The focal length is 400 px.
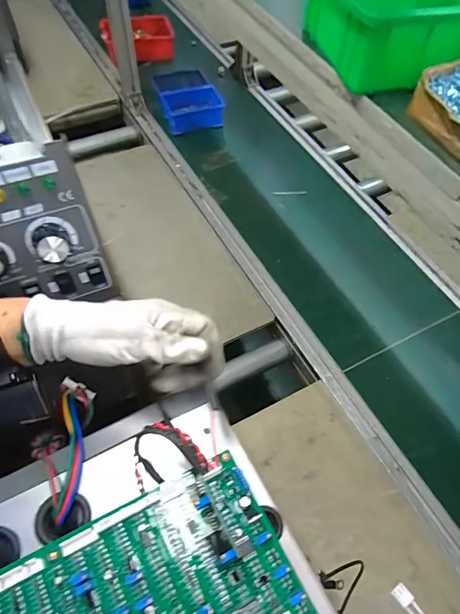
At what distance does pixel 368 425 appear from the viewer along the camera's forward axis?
65.3 centimetres

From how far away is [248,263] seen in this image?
86.1cm

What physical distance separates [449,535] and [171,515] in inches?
19.71

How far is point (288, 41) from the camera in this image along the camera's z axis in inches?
21.52

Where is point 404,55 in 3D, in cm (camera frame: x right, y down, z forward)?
(17.5, -24.3, 43.1)

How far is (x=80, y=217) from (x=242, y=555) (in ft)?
1.011

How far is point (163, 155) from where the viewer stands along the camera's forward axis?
3.518 ft

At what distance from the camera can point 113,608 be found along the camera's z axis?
0.787 feet

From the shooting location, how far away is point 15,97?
0.717 m

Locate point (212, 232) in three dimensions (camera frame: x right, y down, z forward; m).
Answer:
(-0.037, -0.156, 0.919)

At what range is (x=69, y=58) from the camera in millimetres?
1365

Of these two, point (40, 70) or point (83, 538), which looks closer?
point (83, 538)

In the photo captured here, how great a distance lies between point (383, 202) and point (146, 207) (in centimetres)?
58.5

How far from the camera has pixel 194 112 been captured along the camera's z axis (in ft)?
3.653

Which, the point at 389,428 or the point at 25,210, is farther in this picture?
the point at 389,428

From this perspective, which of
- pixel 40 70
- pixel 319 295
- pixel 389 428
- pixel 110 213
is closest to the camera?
pixel 389 428

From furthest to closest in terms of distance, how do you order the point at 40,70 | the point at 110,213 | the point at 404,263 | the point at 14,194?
the point at 40,70, the point at 110,213, the point at 404,263, the point at 14,194

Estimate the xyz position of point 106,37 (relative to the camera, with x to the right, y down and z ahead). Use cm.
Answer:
(-36.1, -77.4, 131.3)

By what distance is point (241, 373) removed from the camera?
28.83 inches

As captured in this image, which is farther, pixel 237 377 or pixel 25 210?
pixel 237 377

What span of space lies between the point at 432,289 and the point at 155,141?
2.598 ft

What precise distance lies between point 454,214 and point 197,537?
0.380m

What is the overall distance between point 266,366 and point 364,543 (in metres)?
0.341
